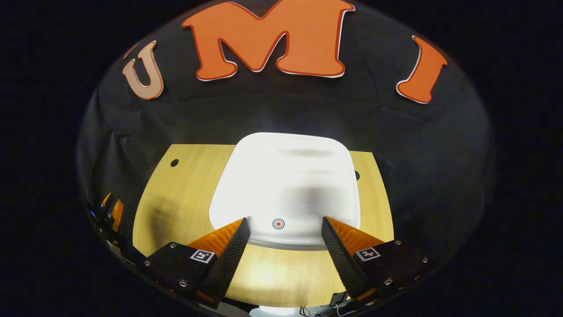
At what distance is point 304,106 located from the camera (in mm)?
339

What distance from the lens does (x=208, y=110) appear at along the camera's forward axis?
36.9cm

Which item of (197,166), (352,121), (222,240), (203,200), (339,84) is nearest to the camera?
(222,240)

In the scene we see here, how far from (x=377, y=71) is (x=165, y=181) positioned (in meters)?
0.852

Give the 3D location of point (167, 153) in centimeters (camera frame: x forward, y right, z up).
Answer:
(56.7, -61.4, 5.3)

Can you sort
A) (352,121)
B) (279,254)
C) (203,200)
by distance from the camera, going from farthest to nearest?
(203,200)
(352,121)
(279,254)

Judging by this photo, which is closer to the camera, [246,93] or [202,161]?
[246,93]

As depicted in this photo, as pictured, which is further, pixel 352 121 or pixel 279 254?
pixel 352 121

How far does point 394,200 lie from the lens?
511 mm

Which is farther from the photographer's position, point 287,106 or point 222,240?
point 287,106

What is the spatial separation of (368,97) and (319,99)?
12.9 cm

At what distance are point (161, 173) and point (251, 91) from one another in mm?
609

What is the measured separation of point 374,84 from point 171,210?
776 millimetres

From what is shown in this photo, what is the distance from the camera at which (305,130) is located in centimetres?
43.0

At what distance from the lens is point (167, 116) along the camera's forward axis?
1.279 feet

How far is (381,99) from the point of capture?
26.2cm

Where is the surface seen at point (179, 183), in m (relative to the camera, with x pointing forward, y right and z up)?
(0.465, -0.425, -0.099)

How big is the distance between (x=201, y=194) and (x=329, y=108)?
0.517 m

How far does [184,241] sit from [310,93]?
0.619 metres

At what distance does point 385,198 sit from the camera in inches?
15.79

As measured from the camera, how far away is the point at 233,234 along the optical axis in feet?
0.346

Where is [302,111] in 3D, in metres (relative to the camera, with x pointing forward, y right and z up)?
(0.357, 0.054, 0.154)

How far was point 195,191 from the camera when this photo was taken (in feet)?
1.459
